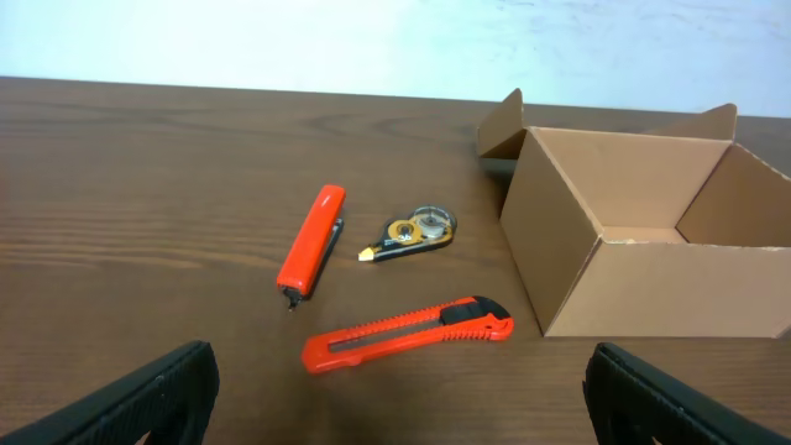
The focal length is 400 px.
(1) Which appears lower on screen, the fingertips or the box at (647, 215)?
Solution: The fingertips.
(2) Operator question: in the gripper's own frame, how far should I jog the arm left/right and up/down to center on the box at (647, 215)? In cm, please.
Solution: 24.5 centimeters to the right, 9.4 centimeters down.
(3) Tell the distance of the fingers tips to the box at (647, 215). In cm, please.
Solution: About 38.8 centimeters.
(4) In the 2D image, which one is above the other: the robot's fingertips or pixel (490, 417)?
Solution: The robot's fingertips.
